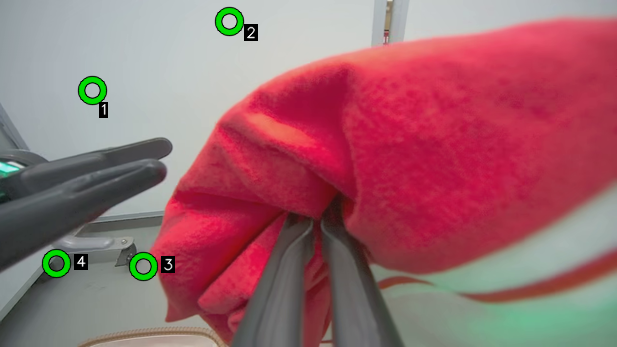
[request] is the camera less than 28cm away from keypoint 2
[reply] no
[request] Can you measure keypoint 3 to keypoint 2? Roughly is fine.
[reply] about 71cm
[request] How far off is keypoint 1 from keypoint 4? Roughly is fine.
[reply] about 57cm
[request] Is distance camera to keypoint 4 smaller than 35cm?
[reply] no
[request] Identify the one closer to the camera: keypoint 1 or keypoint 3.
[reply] keypoint 1
